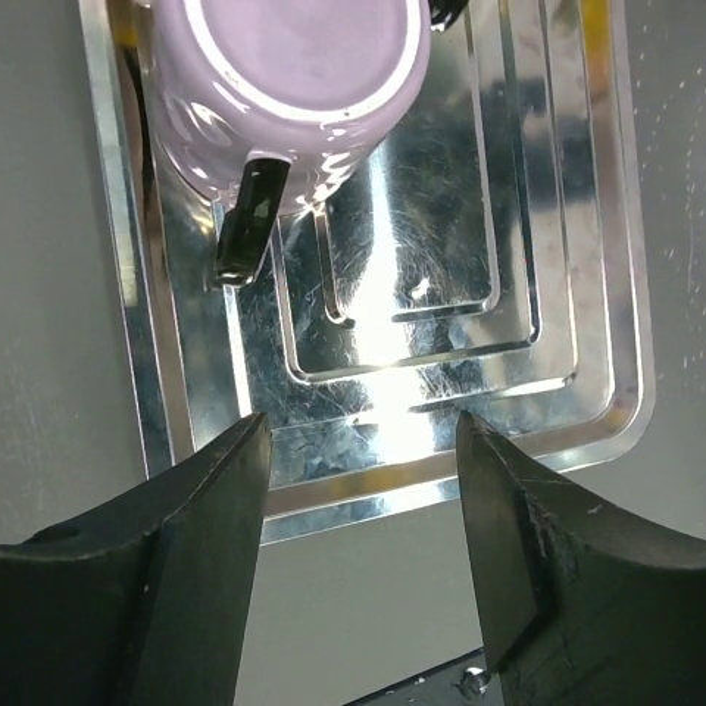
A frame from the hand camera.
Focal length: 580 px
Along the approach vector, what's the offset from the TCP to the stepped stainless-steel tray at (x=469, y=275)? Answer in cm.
I'd say 13.0 centimetres.
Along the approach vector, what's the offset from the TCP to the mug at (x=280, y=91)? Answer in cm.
I'd say 8.1 centimetres.
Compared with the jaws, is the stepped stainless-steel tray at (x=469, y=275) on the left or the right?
That's right.
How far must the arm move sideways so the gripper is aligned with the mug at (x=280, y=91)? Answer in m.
Something like 0.024 metres to the left.
